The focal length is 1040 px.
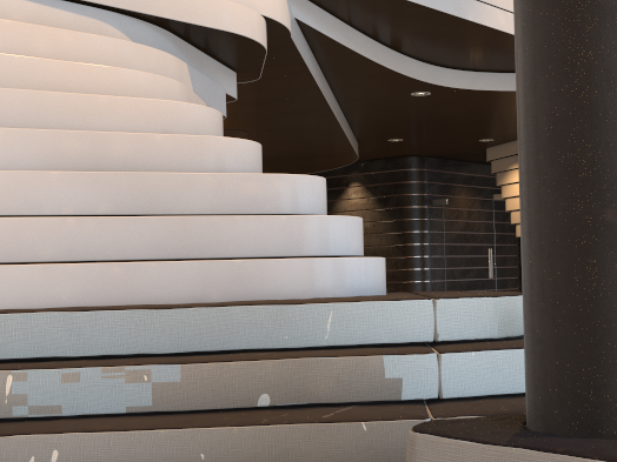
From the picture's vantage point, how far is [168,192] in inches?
167

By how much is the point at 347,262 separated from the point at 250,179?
1.77ft

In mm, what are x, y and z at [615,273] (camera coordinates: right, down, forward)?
(515, 71, 1706)

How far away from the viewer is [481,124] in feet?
39.0

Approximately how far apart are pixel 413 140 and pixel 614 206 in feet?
38.1

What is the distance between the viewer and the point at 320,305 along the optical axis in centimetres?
377

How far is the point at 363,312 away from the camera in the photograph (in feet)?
12.4

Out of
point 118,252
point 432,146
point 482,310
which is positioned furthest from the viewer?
point 432,146

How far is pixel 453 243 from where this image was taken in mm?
14782

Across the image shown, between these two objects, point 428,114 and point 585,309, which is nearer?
point 585,309

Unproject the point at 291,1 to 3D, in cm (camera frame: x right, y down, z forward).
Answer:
(-11, -149, 683)

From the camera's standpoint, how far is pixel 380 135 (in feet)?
41.8

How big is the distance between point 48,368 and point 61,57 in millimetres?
1846

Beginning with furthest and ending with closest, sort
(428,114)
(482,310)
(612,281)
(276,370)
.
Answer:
1. (428,114)
2. (482,310)
3. (276,370)
4. (612,281)

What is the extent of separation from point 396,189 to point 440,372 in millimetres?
11540

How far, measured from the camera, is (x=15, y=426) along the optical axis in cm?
338

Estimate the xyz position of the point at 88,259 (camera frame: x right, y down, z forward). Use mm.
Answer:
(-831, 109, 4059)

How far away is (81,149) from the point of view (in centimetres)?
429

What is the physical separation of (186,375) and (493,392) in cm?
106

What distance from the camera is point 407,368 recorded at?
354 cm

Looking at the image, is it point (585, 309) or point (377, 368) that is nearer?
point (585, 309)

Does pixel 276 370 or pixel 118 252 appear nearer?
pixel 276 370

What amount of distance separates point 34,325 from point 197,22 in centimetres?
240
